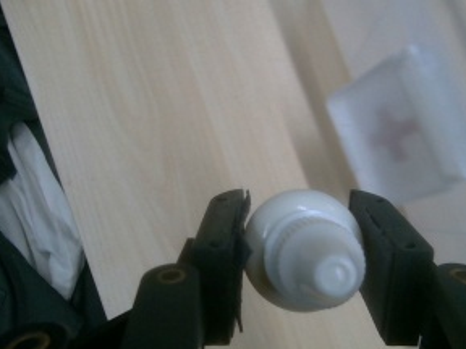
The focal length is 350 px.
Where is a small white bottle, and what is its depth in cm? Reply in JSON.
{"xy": [301, 249], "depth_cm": 7.7}
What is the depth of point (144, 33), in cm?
24.7
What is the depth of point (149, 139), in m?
0.24
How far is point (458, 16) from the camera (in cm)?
25.4
